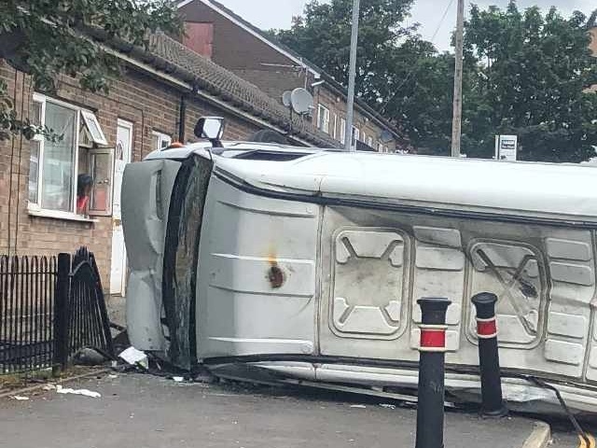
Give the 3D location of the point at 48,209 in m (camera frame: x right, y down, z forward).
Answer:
(-3.37, -0.19, 12.45)

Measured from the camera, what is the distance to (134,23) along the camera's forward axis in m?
7.78

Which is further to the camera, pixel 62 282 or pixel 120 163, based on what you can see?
pixel 120 163

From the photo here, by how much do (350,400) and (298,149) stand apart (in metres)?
2.13

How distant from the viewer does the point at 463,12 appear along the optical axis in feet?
87.9

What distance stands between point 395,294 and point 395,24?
56.8 metres

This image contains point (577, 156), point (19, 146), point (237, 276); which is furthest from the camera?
point (577, 156)

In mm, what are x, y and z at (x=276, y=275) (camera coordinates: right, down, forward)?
(-171, 404, 7223)

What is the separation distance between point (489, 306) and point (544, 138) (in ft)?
106

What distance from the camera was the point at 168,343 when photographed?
26.8 ft

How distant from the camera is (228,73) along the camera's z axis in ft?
104

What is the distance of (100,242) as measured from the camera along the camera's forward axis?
13727mm

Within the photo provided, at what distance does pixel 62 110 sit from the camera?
12.7m

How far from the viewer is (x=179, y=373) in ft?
27.8

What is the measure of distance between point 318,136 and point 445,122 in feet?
95.3

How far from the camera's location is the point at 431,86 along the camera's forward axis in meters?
55.9

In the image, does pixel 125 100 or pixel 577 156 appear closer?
pixel 125 100

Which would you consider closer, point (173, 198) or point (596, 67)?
point (173, 198)

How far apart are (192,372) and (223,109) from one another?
10826mm

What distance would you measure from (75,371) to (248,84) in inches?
1022

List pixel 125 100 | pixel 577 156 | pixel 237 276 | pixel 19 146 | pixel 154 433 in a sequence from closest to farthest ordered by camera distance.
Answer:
pixel 154 433 < pixel 237 276 < pixel 19 146 < pixel 125 100 < pixel 577 156

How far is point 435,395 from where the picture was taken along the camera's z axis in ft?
17.0

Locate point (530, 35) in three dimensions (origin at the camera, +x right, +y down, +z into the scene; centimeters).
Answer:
(995, -811, 3969)
